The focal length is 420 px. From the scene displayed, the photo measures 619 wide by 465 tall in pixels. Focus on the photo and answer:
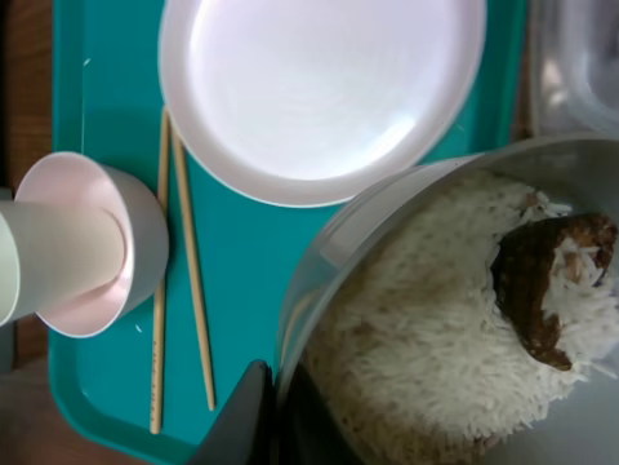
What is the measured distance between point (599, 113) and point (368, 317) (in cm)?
18.3

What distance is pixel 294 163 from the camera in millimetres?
259

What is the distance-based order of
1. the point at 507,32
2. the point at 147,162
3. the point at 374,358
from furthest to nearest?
the point at 147,162, the point at 507,32, the point at 374,358

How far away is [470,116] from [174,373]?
0.853 ft

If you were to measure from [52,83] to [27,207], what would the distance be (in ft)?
0.380

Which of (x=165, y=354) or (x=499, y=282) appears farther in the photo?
(x=165, y=354)

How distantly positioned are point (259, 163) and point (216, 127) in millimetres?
38

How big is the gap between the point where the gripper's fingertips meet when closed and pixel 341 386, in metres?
0.021

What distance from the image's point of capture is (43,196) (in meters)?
0.280

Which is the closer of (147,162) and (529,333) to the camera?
(529,333)

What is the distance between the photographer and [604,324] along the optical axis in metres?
0.116

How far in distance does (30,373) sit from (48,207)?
19.4cm

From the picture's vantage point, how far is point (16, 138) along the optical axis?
0.328 meters

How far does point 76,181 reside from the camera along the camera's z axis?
284 mm

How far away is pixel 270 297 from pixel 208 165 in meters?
0.094

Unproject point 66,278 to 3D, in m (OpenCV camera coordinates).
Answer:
(-0.147, 0.028, 0.241)

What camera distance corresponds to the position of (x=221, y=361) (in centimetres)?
29.1

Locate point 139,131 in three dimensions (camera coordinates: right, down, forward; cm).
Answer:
(-12.2, -7.3, 29.2)

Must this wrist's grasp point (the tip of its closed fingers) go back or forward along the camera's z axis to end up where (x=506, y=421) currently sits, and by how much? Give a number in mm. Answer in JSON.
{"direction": "forward", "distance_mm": 25}

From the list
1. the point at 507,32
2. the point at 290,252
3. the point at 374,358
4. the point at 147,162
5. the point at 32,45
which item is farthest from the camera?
the point at 32,45

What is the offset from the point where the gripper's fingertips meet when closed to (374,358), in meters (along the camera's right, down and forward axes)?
(0.025, -0.002, 0.016)

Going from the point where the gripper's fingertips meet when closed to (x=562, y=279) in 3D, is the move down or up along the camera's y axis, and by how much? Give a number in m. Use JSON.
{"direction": "up", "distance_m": 0.022}

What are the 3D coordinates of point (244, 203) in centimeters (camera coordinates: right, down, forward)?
(-4.4, -1.9, 27.5)

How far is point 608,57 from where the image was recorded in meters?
0.210

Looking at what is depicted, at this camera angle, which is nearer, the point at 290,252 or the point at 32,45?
the point at 290,252

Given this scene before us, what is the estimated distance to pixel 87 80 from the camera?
301mm

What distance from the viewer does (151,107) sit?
0.287 metres
